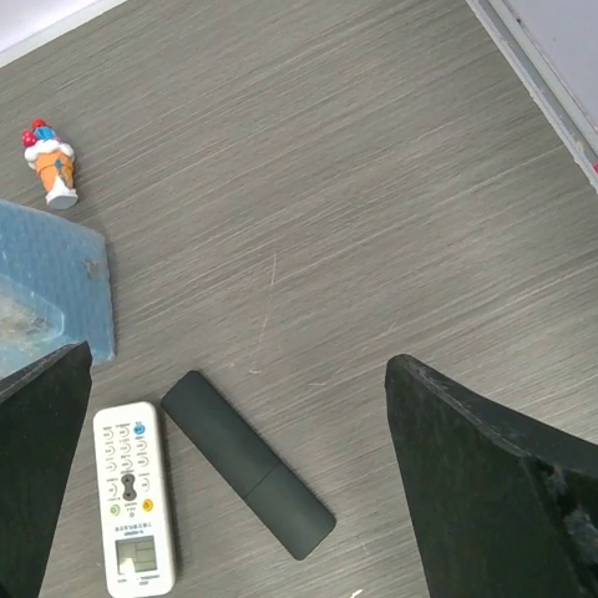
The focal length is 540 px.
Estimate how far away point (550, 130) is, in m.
0.41
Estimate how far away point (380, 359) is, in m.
0.39
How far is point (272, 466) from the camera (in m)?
0.38
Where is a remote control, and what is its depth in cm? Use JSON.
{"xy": [135, 505], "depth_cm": 38.0}
